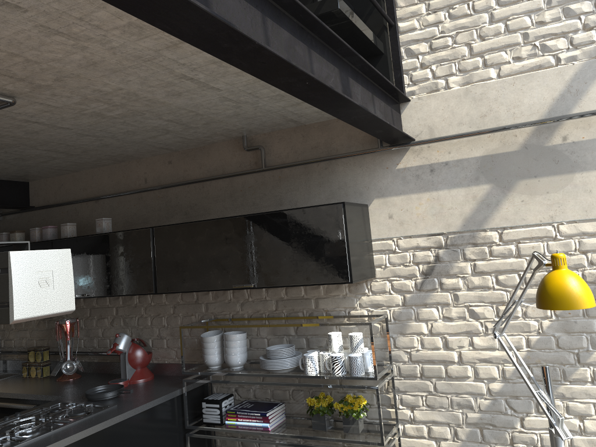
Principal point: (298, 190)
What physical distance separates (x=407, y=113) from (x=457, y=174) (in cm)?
45

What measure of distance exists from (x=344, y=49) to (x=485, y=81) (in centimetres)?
108

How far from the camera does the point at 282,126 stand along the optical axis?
322 cm

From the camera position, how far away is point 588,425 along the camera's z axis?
96.4 inches

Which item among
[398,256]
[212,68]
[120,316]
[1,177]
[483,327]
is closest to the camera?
[212,68]

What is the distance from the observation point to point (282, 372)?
2.93 m

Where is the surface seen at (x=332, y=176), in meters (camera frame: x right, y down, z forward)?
(0.21, -0.08, 3.12)

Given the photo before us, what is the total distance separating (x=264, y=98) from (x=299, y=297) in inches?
50.3

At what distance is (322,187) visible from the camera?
315 cm

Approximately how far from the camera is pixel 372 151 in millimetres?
2963

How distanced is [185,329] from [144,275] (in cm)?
56

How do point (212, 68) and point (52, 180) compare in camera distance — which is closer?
point (212, 68)

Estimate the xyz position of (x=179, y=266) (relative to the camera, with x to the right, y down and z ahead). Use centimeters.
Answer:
(-72, 46, 312)

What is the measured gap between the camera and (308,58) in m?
1.84

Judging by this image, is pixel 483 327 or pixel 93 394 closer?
pixel 483 327

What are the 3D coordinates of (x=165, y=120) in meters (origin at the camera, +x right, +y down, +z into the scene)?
(-0.73, -0.38, 2.84)

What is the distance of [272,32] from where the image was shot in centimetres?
160

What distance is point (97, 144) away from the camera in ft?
10.7

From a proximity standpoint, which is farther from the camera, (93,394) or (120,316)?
(120,316)

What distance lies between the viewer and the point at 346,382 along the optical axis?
298cm

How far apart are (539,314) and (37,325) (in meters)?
3.74

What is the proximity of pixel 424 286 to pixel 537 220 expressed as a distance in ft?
2.22

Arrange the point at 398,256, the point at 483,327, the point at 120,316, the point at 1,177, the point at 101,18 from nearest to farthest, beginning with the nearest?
the point at 101,18, the point at 483,327, the point at 398,256, the point at 120,316, the point at 1,177
